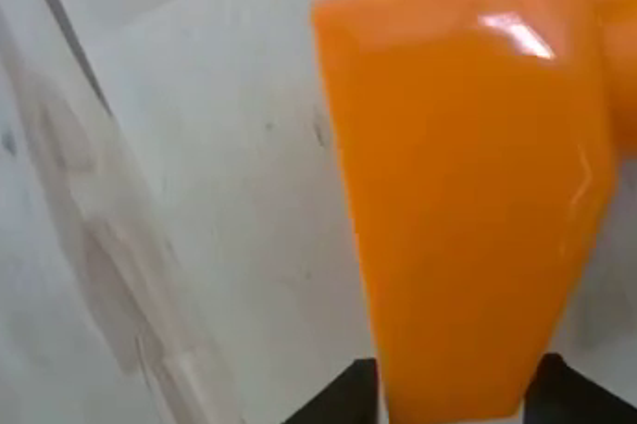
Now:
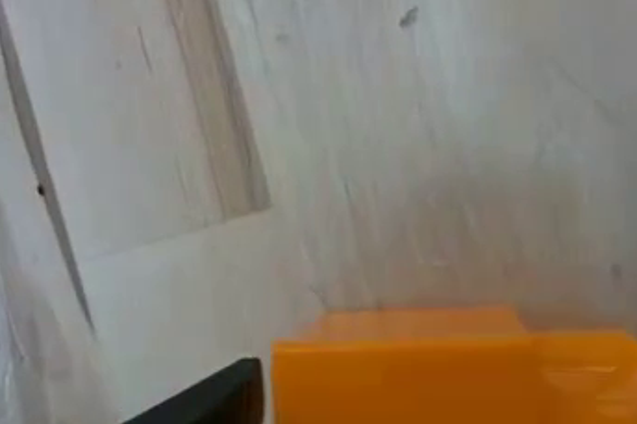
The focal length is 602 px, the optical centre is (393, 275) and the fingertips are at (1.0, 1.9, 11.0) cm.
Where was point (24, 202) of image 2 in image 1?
out of view
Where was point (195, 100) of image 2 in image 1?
out of view
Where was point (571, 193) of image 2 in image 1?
out of view
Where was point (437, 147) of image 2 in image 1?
out of view
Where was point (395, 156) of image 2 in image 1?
out of view
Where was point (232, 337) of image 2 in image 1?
[253, 83]
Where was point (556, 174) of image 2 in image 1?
out of view
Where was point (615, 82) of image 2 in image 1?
out of view
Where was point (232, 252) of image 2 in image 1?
out of view
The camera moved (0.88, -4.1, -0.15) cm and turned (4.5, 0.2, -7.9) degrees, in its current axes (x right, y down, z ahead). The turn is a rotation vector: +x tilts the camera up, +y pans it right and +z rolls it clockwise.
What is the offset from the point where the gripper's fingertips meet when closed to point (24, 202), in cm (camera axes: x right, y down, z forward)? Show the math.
Same point in image 1: out of view, so can't triangulate
Depth by eye: about 11.9 cm
Right of the camera = (x - centre x) * depth / focal length = (24 - 393) * 11.9 / 602 = -7.3 cm
Down from the camera = (y - centre y) * depth / focal length = (202 - 275) * 11.9 / 602 = -1.4 cm
Offset = (right, down, depth) - fingertips = (-7.3, -1.4, 11.9) - (1.0, 1.9, 11.0) = (-8.3, -3.3, 0.9) cm
Between the fingers? no
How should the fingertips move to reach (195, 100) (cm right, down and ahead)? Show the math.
Same point in image 1: out of view, so can't triangulate
Depth by eye: about 11.3 cm
Right of the camera = (x - centre x) * depth / focal length = (195 - 393) * 11.3 / 602 = -3.7 cm
Down from the camera = (y - centre y) * depth / focal length = (100 - 275) * 11.3 / 602 = -3.3 cm
Offset = (right, down, depth) - fingertips = (-3.7, -3.3, 11.3) - (1.0, 1.9, 11.0) = (-4.7, -5.2, 0.3) cm
Between the fingers? no
